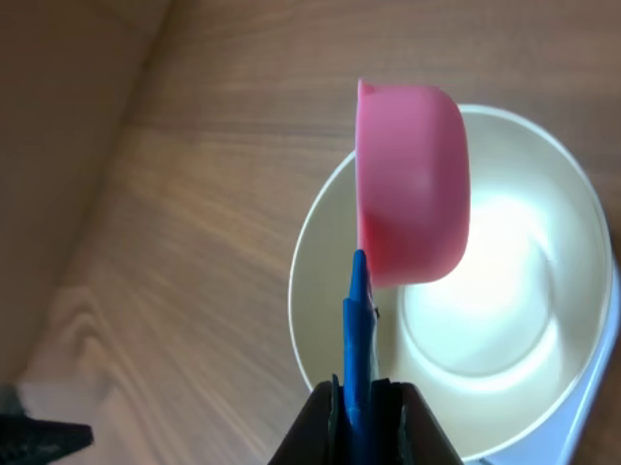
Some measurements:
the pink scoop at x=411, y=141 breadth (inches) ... 1.3
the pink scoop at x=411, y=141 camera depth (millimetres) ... 125
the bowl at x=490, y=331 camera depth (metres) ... 0.245
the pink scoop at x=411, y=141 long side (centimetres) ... 6.1
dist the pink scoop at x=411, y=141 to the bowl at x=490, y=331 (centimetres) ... 15.3
